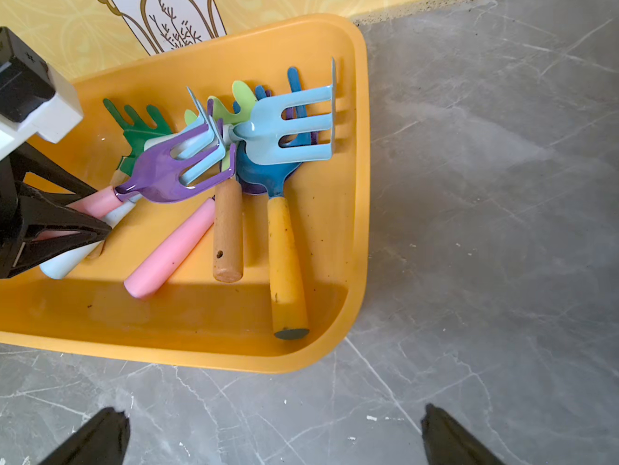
distance from camera to the spot at x=514, y=113: 270 mm.
camera depth of the spot at x=567, y=191: 239 mm.
the spot at x=444, y=1 depth value: 350 mm.
lens-to-spot at x=163, y=179 distance: 244 mm.
the spot at x=612, y=178 camera distance: 237 mm.
